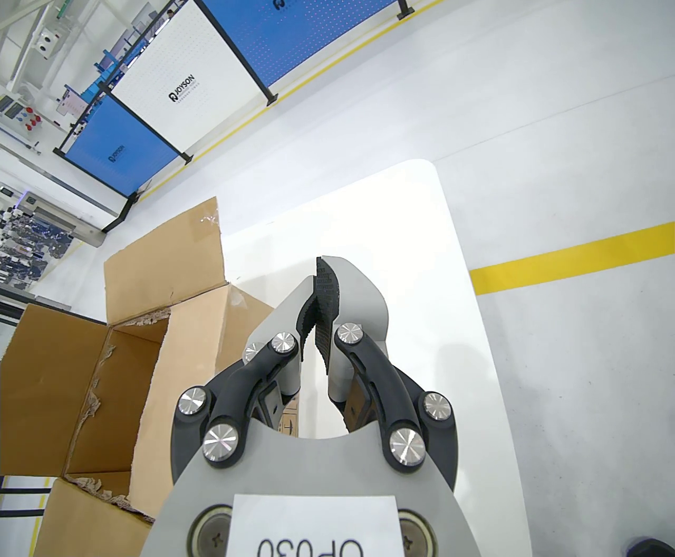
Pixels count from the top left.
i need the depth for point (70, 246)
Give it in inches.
161.3 inches
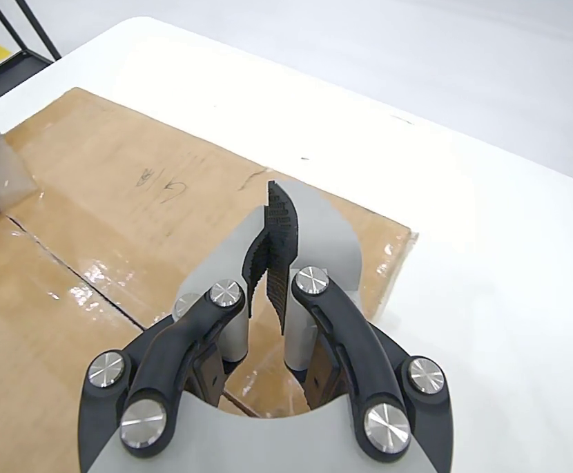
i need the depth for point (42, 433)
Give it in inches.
5.9 inches
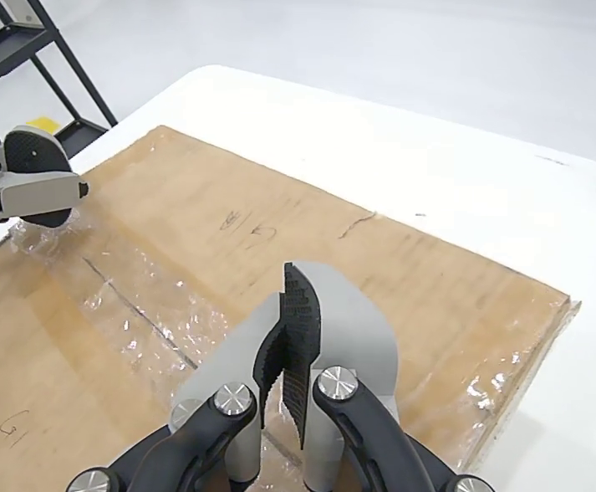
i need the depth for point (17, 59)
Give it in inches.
38.6 inches
